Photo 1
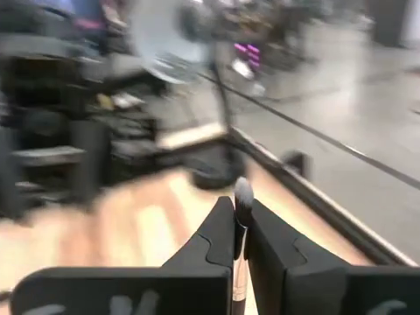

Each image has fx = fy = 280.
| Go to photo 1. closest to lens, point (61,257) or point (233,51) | point (61,257) |
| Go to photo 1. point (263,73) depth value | 357 centimeters |
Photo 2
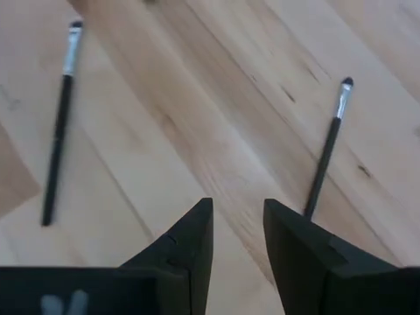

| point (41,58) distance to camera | 21 centimeters |
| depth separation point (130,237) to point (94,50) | 3 centimeters |
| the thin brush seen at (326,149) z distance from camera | 20 centimeters |
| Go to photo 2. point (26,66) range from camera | 21 centimeters |
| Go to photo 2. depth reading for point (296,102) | 21 centimeters |
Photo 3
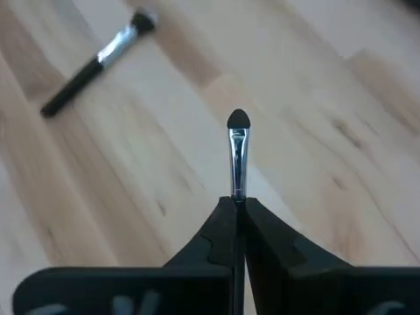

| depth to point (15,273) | 22 centimeters |
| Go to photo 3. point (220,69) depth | 27 centimeters |
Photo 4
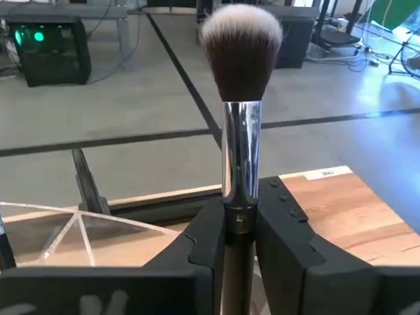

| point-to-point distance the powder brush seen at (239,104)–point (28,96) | 252 centimeters |
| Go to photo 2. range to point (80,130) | 20 centimeters |
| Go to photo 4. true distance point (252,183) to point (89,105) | 226 centimeters |
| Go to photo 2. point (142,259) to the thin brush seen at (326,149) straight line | 17 centimeters |
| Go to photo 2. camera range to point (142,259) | 6 centimeters |
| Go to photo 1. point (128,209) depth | 52 centimeters |
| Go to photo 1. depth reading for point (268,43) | 433 centimeters |
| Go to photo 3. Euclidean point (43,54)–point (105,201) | 17 centimeters |
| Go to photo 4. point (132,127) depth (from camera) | 193 centimeters |
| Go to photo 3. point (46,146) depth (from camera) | 25 centimeters |
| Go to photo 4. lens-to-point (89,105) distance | 212 centimeters |
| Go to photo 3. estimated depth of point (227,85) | 26 centimeters |
